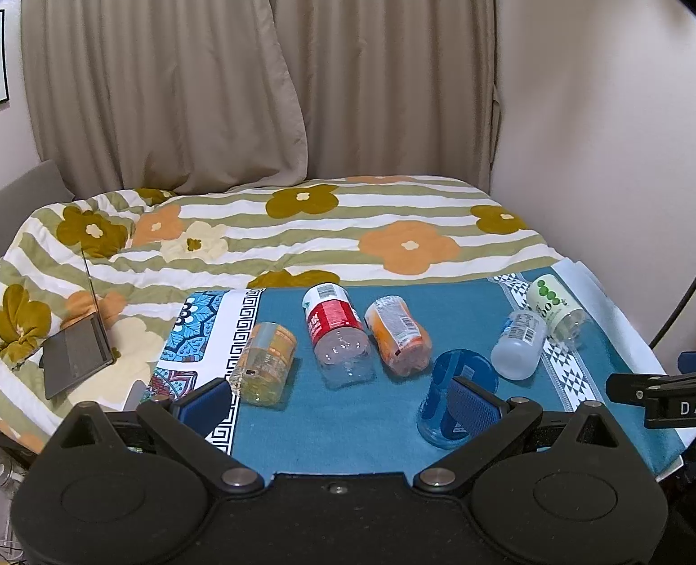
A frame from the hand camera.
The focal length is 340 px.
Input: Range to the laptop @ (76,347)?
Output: It's about 62.8 cm away.
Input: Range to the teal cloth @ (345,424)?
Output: It's about 33.1 cm away.
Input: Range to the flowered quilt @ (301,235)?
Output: It's about 100.3 cm away.
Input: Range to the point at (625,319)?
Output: It's about 35.6 cm away.
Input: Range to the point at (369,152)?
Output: It's about 145.0 cm away.
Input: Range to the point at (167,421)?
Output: It's about 7.6 cm away.
